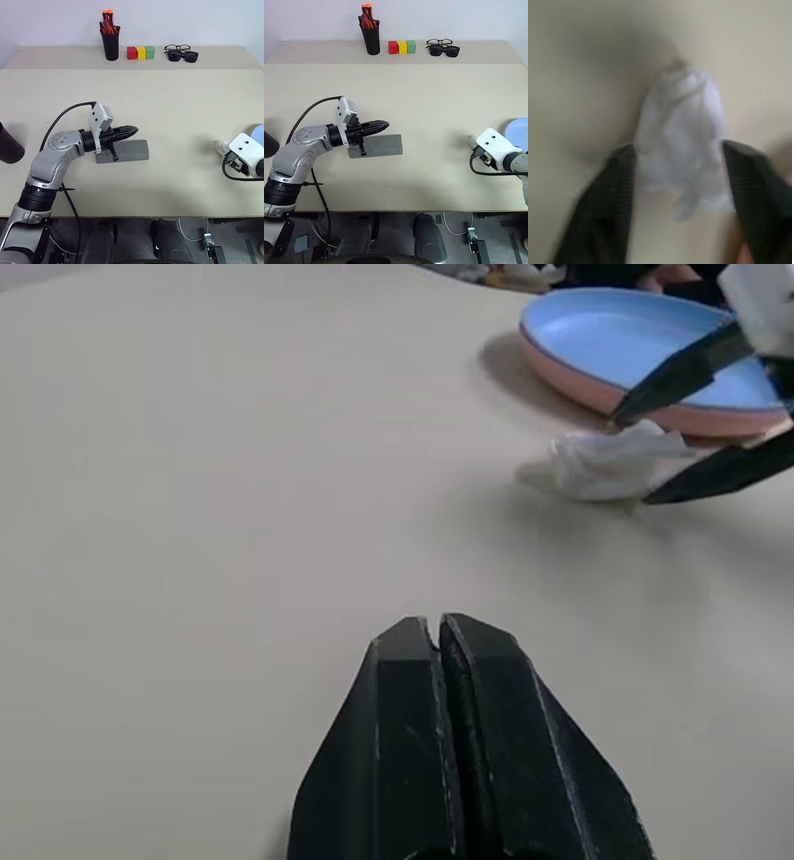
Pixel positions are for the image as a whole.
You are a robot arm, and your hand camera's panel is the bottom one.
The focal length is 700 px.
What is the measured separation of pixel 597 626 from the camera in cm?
26.6

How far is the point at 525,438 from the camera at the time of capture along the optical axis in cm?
39.0

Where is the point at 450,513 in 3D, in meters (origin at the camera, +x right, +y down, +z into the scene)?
(0.024, -0.022, 0.314)

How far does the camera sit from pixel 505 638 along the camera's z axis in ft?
0.271

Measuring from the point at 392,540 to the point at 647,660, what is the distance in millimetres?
109

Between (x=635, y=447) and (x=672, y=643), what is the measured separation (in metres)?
0.117

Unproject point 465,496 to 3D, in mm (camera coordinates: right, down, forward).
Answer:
(32, -31, 329)

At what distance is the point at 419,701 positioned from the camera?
0.071 m

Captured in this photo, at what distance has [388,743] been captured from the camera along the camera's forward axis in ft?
0.214

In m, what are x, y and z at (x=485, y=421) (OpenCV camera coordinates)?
(0.050, -0.080, 0.401)

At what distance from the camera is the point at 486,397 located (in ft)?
1.419

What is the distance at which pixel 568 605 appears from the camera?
275 mm

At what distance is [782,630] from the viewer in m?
0.282

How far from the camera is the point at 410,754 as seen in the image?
6.4cm
